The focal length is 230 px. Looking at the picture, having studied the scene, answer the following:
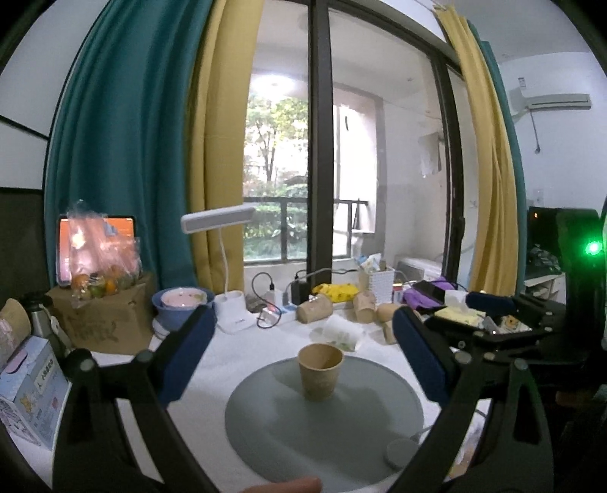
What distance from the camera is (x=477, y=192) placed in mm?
1211

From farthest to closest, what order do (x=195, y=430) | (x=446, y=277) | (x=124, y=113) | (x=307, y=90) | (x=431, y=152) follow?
(x=446, y=277) → (x=431, y=152) → (x=307, y=90) → (x=124, y=113) → (x=195, y=430)

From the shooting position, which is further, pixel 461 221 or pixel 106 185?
pixel 461 221

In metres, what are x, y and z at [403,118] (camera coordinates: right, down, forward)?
(0.498, -0.623, 0.944)

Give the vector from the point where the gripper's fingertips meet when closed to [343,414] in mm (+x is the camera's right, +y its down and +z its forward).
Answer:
(65, 230, 160)

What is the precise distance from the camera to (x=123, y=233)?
1.597ft

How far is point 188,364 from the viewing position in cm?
8.0

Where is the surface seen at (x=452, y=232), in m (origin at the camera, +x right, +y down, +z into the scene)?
(0.885, -0.078, 1.173)

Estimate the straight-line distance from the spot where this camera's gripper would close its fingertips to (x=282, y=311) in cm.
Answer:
53.1

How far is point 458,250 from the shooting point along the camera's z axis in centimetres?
118.5

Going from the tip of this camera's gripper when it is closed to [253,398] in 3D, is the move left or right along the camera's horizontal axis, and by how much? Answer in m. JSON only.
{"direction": "left", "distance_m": 0.082}

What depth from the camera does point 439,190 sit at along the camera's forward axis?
3.794 feet

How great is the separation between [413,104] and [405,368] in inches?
47.68

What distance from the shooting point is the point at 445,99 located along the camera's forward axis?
104.3cm

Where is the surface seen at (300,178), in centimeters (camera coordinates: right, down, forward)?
(-0.6, -23.9, 81.2)

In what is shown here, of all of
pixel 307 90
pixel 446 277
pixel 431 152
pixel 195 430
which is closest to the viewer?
pixel 195 430

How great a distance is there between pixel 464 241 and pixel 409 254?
19.01 inches

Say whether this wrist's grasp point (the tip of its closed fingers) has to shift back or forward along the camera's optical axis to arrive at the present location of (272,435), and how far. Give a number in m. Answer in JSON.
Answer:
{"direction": "forward", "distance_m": 0.116}

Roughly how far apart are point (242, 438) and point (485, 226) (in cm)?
149.1

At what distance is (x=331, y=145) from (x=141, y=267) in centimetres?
70.3

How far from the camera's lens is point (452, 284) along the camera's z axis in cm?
71.4

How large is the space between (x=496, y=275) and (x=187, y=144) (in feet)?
5.74

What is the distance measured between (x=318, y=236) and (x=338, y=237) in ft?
0.47

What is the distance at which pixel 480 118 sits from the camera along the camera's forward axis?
0.95 metres

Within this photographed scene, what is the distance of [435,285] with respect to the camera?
72.2 cm

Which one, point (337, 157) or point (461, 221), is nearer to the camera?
point (337, 157)
